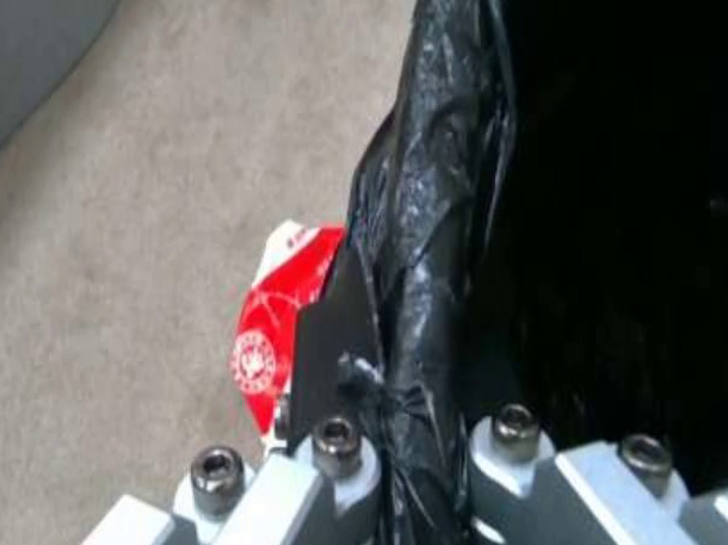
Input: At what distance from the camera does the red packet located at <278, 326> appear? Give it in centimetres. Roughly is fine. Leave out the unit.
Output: 46
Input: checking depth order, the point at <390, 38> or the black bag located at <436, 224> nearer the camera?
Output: black bag located at <436, 224>
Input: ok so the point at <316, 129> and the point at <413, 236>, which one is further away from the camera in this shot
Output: point at <316, 129>
